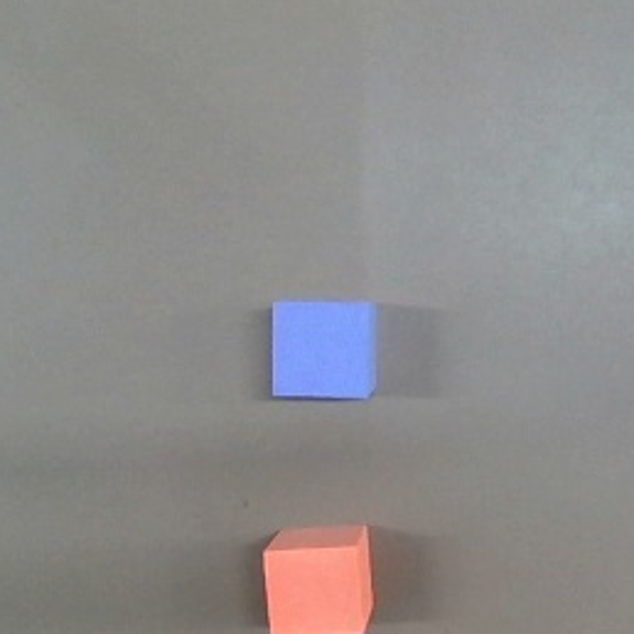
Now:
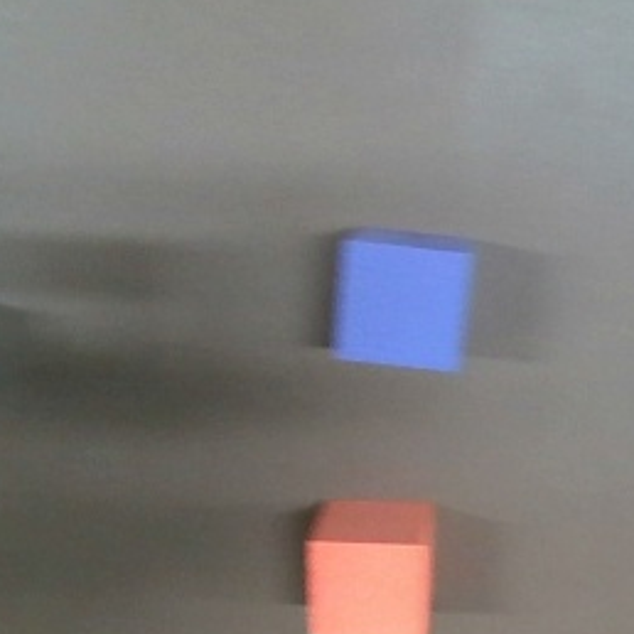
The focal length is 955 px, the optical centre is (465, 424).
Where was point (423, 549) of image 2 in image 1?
[362, 548]
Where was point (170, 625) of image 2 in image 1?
out of view
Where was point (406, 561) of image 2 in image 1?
[347, 560]
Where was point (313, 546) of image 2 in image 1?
[267, 556]
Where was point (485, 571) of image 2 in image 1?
[420, 580]
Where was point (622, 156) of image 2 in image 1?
[486, 225]
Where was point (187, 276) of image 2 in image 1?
[158, 353]
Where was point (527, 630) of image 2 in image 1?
[462, 631]
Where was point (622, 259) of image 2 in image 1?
[498, 305]
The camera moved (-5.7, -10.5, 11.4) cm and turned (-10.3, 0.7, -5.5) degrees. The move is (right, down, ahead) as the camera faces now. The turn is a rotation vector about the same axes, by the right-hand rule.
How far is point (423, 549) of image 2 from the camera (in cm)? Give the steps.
In image 1: (362, 548)
Lens distortion: small
With the camera's turn undone = (362, 548) rotated by (10.3, -0.7, 5.5) degrees = (348, 365)
Shift in y = 365 − 549 = -184 px
Pixels from centre = 365 − 424 = -59 px
Depth = (focal length × move down − pixels from centre × move ahead) ÷ shift = (955 × (-10.5) − (-59) × 11.4) ÷ (-184) = (-10027.5 − (-672.6)) ÷ (-184) = -9354.9 ÷ (-184) = 50.8 cm
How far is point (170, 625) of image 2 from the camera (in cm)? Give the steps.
In image 1: out of view, so can't triangulate
Depth by eye ≈ 59.8 cm
